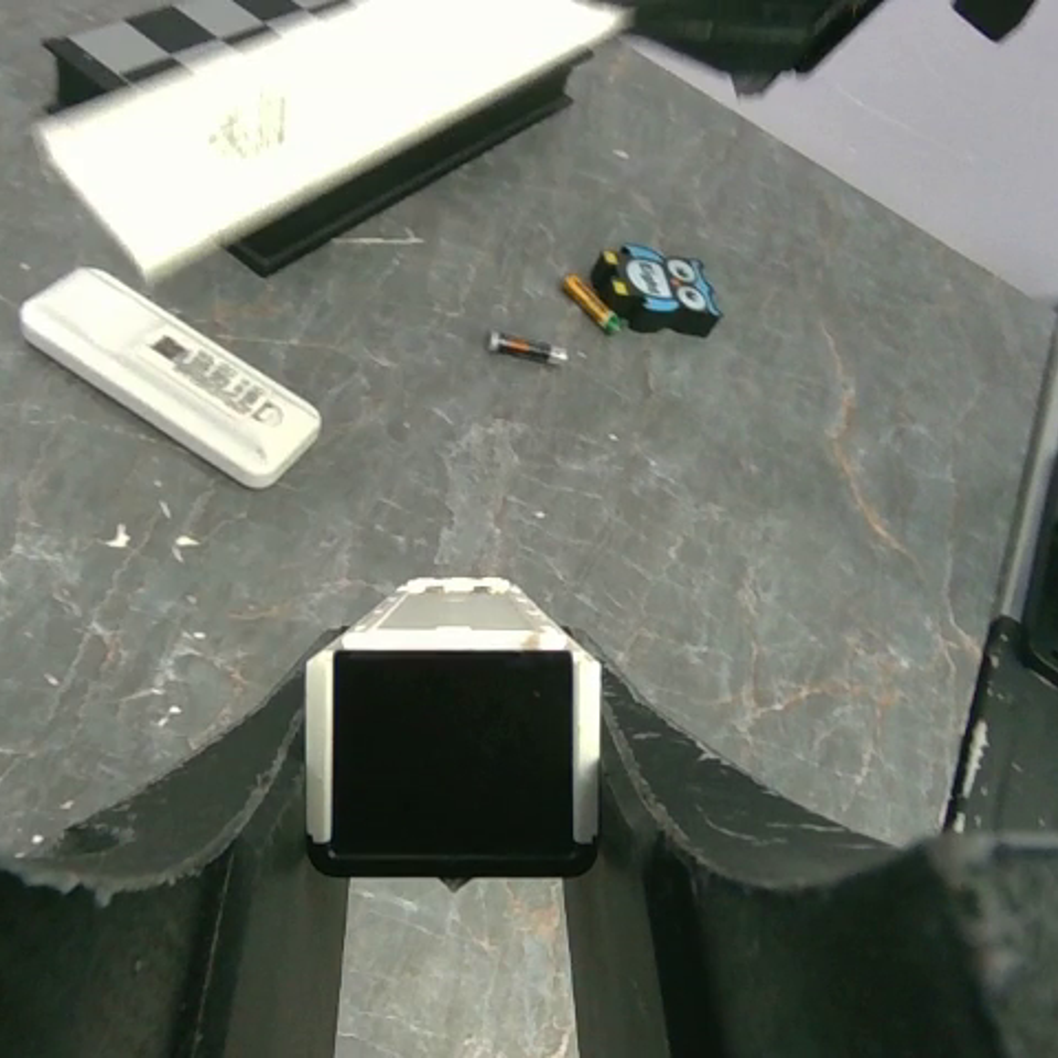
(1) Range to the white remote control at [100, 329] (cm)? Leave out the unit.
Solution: 40.2
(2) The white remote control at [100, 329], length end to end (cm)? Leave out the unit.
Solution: 13.2
